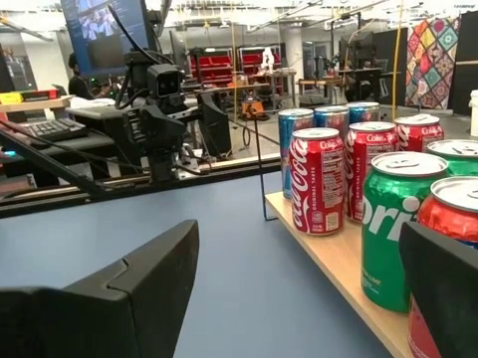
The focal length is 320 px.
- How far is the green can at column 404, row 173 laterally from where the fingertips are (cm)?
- 7.9 cm to the right
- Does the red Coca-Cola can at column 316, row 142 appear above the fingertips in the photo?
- yes
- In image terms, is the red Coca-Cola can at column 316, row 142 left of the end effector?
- no
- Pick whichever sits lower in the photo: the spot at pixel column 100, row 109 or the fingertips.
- the fingertips
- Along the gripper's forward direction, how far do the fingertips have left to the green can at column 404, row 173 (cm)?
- 11.5 cm
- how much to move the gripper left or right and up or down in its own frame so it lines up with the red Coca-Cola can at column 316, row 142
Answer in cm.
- 3.5 cm to the right, 3.2 cm down
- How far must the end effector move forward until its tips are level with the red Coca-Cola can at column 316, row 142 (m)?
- 0.260 m
